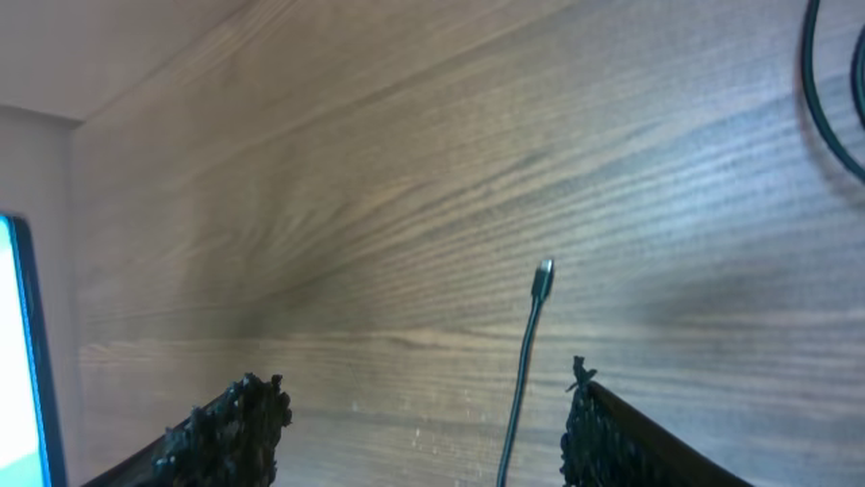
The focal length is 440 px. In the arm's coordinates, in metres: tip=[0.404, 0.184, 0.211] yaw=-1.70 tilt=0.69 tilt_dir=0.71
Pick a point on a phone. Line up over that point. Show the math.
Phone: at (31, 445)
Spot straight below the gripper: (610, 299)
Gap right in the picture ~ -0.388 m
Gap up in the picture ~ -0.123 m
Picture right, in the arm's axes = (cos(yaw), sin(yaw)) = (cos(-1.70), sin(-1.70)) = (-0.129, -0.992)
Picture up, in the arm's axes = (-sin(yaw), cos(yaw)) = (0.992, -0.129)
Move = gap right * picture right + gap up * picture up = -0.388 * (-0.129, -0.992) + (-0.123) * (0.992, -0.129) = (-0.072, 0.401) m
Target = tip + move = (0.404, 0.184) + (-0.072, 0.401) = (0.332, 0.585) m
Length of the move = sqrt((-0.072)**2 + 0.401**2) = 0.407 m
Lined up to begin with (within 0.02 m)? 0.407 >= 0.02, so no
